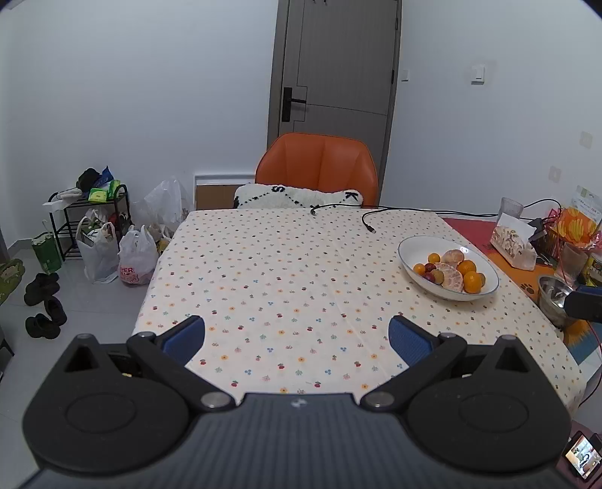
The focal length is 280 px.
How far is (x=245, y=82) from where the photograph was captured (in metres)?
1.52

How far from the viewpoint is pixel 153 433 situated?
4.3 cm

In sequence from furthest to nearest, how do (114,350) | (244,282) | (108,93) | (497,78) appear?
1. (108,93)
2. (497,78)
3. (244,282)
4. (114,350)

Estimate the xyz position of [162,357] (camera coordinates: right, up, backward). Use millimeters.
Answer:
(-43, -33, -76)

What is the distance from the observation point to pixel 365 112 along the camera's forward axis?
1750mm

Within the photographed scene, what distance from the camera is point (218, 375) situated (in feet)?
0.90

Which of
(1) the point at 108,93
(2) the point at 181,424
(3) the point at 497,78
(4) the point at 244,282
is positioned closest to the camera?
(2) the point at 181,424

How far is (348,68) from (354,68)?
0.138 ft

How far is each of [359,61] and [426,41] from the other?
496 mm

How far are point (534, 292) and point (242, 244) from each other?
25.46 inches

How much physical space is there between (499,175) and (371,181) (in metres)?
0.61

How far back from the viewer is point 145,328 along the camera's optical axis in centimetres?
31.5

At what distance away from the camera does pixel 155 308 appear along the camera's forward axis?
0.35m

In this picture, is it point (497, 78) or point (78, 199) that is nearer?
point (497, 78)

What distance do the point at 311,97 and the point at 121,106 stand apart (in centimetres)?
127.9

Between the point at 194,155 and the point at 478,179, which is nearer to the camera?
the point at 478,179

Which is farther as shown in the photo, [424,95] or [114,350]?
[424,95]

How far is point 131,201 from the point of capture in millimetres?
1718

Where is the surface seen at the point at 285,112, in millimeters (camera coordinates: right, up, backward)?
(-86, 902, -1662)

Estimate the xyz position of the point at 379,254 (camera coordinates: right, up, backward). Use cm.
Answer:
(16.0, -0.4, -54.4)

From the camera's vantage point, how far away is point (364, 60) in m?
1.56

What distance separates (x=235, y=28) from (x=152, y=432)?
6.458ft

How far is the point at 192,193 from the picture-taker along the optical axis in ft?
5.76
